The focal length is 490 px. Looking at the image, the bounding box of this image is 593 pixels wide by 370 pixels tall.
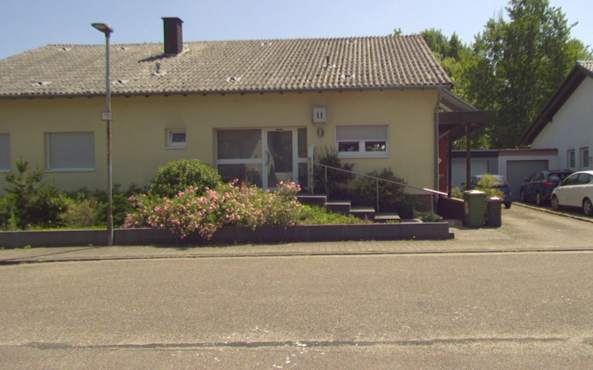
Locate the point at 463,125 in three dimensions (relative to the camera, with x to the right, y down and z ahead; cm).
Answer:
(585, -203, 1669)

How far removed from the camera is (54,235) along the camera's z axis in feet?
37.4

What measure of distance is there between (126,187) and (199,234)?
558 cm

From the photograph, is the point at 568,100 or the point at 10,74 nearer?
the point at 10,74

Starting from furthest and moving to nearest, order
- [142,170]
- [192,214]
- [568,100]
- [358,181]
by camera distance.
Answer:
[568,100], [142,170], [358,181], [192,214]

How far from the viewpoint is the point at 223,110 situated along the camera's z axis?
50.5 ft

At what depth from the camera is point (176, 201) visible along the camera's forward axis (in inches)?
464

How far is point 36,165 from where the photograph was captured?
16266 millimetres

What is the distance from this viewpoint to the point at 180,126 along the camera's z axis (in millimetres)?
15561

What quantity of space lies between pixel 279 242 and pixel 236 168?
17.1ft

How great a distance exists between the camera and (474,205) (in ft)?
45.6

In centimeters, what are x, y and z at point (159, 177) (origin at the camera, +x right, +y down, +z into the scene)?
(-424, -23, 1570)

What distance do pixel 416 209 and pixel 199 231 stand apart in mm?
5897

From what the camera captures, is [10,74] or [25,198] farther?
[10,74]

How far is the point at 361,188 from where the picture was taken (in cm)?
1471

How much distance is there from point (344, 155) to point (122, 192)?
700 centimetres

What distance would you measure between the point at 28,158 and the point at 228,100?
663cm

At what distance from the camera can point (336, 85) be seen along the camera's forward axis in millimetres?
14198

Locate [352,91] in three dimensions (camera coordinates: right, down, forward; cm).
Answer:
(172, -278, 1482)

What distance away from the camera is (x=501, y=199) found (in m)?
13.8

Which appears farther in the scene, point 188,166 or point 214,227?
point 188,166

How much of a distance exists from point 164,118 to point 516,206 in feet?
50.1

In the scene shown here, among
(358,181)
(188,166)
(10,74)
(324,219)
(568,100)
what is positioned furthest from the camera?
(568,100)
